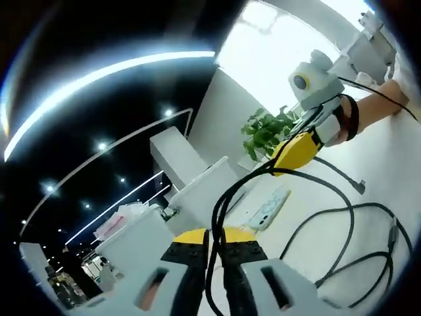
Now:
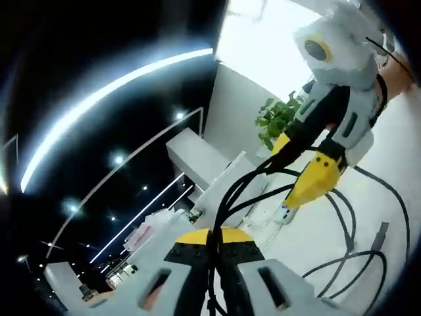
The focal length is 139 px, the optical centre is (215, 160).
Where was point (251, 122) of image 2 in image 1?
[237, 130]
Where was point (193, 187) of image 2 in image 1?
[169, 186]
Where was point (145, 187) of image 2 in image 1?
[123, 179]
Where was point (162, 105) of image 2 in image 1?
[154, 98]
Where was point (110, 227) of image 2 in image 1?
[83, 215]
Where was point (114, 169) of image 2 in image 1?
[97, 154]
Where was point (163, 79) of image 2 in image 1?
[160, 73]
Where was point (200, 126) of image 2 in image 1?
[186, 127]
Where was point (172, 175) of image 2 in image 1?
[150, 171]
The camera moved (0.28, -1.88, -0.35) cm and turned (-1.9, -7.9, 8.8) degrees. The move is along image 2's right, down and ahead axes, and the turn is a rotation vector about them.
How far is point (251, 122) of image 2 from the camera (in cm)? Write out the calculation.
In image 1: (237, 130)
Lens distortion: small
With the camera's turn undone = (237, 130) rotated by (1.9, 7.9, -8.8) degrees = (252, 120)
Shift in y = 120 - 122 = -2 px, too small to triangulate
Depth: about 300.0 cm
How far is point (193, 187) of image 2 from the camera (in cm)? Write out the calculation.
In image 1: (169, 186)
Lens distortion: small
With the camera's turn undone = (169, 186) rotated by (1.9, 7.9, -8.8) degrees = (194, 186)
Shift in x = 194 - 193 = 1 px, too small to triangulate
Depth: about 541.8 cm
